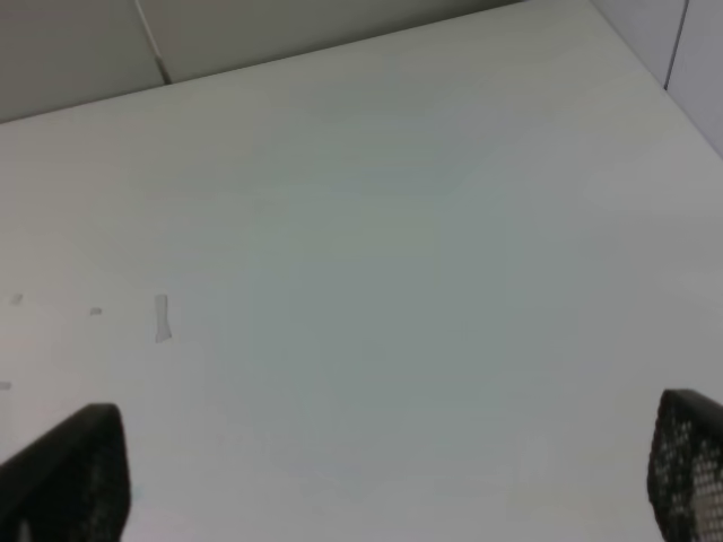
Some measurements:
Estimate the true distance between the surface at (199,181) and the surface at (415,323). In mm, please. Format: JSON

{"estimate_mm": 231}

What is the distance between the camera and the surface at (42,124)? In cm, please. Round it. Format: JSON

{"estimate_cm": 64}

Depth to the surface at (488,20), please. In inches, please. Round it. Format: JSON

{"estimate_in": 26}

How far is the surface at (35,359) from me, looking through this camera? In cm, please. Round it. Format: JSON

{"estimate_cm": 47}

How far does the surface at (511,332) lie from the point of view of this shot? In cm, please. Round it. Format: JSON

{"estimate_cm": 44}

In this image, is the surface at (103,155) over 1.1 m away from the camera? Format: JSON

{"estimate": false}

